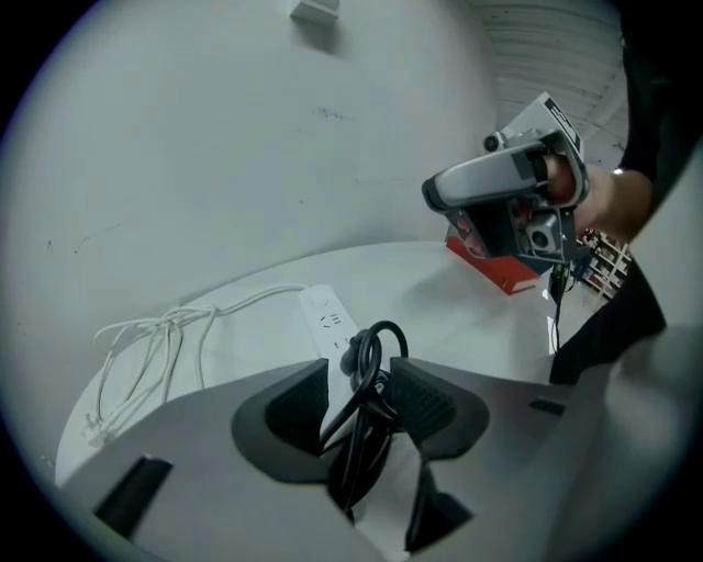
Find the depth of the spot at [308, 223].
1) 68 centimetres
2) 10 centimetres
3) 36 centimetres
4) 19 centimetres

3

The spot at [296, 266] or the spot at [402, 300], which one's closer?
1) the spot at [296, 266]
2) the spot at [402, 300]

2

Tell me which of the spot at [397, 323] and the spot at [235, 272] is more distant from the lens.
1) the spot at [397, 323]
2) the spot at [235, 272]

2

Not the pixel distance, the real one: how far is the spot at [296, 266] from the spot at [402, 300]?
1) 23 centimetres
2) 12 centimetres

1

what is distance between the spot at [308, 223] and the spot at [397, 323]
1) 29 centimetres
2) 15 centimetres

1

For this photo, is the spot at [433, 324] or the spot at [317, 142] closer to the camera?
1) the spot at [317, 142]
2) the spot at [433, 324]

2

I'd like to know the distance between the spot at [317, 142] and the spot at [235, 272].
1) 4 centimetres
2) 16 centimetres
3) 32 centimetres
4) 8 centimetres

3

